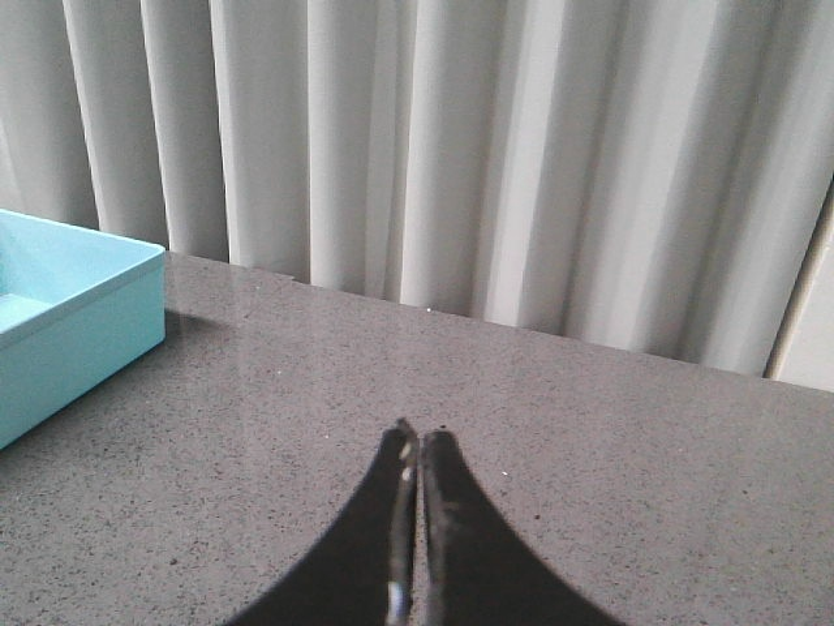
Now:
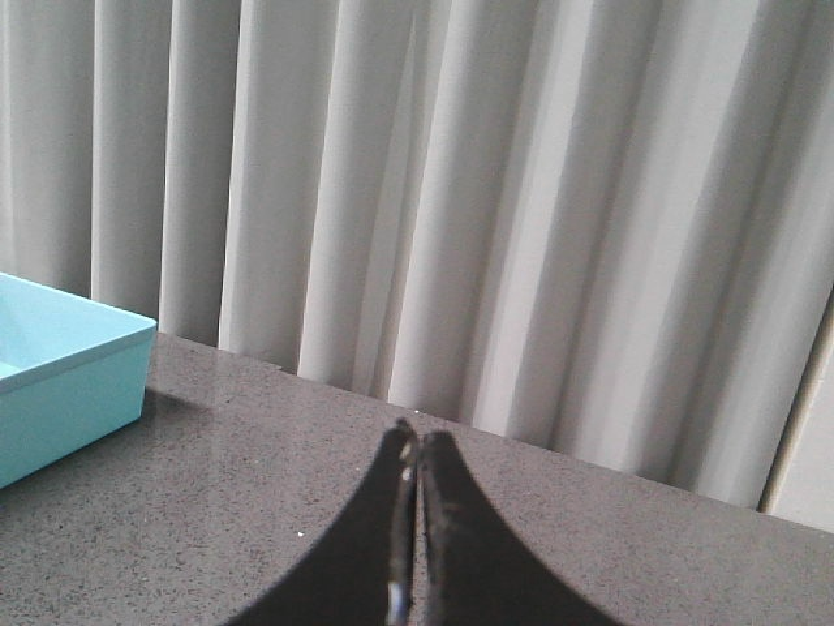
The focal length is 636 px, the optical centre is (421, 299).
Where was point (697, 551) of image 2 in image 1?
[702, 420]
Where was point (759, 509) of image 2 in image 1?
[765, 372]
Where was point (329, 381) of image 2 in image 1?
[342, 285]
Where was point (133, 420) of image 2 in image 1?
[158, 343]
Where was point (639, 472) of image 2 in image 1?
[648, 347]
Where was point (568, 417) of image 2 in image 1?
[577, 303]
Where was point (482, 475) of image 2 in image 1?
[495, 366]
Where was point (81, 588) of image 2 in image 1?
[132, 503]
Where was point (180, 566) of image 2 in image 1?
[219, 476]
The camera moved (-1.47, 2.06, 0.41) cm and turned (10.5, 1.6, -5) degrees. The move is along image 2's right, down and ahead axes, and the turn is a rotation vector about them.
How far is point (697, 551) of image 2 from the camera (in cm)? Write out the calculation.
In image 1: (702, 420)
Lens distortion: small
Without the rotation = (702, 420) rotated by (-10.5, -1.6, 5) degrees = (679, 569)
Shift in x = 679 − 697 = -18 px
Pixels from centre = 679 − 421 = 258 px
Depth = (focal length × move right − pixels from centre × move ahead) ÷ shift = (636 × (-1.47) − 258 × 0.41) ÷ (-18) = (-934.92 − 105.78) ÷ (-18) = -1040.7 ÷ (-18) = 57.8 cm
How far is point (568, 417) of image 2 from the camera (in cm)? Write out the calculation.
In image 1: (577, 303)
Lens distortion: small
Without the rotation = (577, 303) rotated by (-10.5, -1.6, 5) degrees = (555, 434)
Shift in y = 434 − 417 = 17 px
Pixels from centre = 434 − 299 = 135 px
Depth = (focal length × move down − pixels from centre × move ahead) ÷ shift = (636 × 2.06 − 135 × 0.41) ÷ 17 = (1310.16 − 55.35) ÷ 17 = 1254.81 ÷ 17 = 73.8 cm
